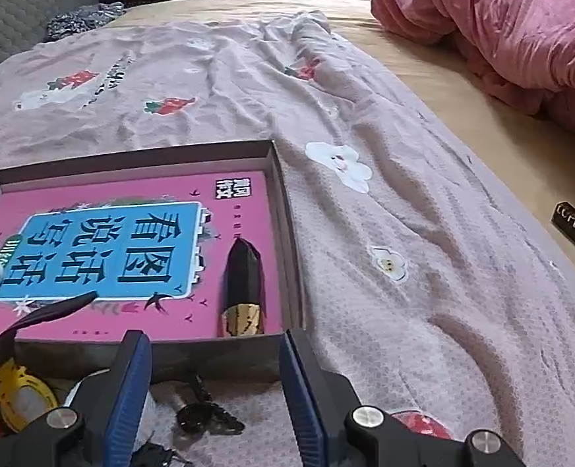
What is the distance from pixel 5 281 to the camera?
0.258 m

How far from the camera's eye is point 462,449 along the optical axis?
70 mm

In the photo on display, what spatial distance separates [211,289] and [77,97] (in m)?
0.509

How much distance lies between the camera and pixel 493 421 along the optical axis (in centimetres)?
19.7

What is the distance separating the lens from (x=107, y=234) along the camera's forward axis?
304mm

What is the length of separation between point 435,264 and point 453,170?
167mm

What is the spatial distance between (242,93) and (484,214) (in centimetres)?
38.1

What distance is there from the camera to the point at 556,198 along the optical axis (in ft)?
1.288

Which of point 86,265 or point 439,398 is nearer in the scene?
point 439,398

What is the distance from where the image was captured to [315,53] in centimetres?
64.7

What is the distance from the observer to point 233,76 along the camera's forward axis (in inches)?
24.02

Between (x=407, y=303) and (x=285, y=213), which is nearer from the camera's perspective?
(x=407, y=303)

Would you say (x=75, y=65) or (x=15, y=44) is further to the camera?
(x=15, y=44)

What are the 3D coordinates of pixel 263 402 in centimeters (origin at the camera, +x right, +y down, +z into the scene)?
(-1.1, 9.2, 20.6)

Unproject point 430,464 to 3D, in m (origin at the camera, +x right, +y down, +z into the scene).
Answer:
(0.030, 0.045, 0.067)

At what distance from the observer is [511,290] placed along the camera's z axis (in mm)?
270

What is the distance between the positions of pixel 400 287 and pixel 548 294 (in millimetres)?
126

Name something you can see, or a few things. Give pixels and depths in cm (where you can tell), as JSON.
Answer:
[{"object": "shallow box", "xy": [285, 238]}, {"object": "pink book", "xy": [103, 250], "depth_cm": 28.9}]
